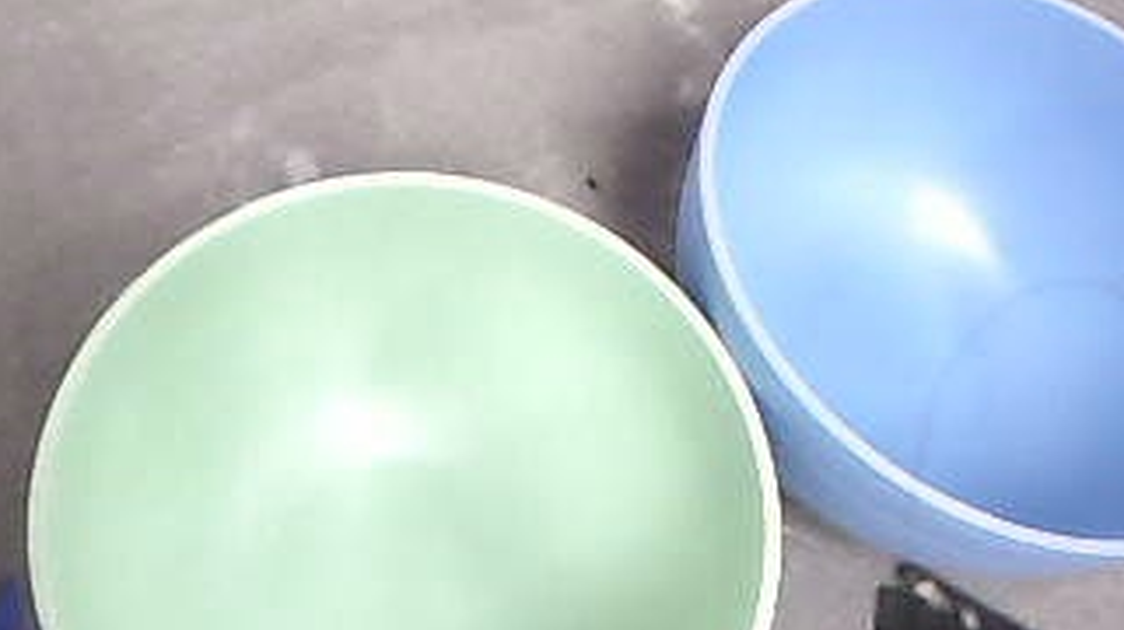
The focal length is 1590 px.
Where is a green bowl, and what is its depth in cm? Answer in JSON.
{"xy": [397, 530], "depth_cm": 39.9}
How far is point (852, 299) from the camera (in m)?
0.43
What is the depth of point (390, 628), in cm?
38.7
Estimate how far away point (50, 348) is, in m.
0.42
